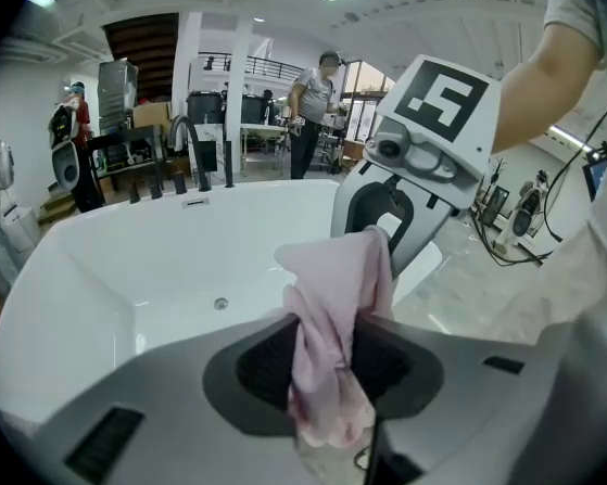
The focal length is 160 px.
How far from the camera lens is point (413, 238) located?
0.407 ft

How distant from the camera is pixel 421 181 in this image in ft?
0.364

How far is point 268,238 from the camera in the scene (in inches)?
34.68

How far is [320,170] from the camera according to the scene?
12.185ft

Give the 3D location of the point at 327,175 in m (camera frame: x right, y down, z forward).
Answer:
(0.534, -1.552, 3.558)

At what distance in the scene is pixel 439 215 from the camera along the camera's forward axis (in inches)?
4.25

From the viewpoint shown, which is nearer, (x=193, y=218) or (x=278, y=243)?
(x=193, y=218)

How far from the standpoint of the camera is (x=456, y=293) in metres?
1.049

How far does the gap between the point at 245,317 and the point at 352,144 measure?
4.071 m

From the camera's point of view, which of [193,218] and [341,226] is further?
[193,218]

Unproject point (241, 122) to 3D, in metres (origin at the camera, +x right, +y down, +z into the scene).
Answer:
(-1.148, -2.130, 2.450)

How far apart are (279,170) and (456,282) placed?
333.6cm

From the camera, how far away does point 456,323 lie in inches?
32.48

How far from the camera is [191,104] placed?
6.169ft

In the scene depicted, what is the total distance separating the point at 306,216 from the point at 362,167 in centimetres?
79.3

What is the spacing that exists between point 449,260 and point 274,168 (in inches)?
131.06

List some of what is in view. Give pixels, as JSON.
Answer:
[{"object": "cloth", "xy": [334, 318]}]
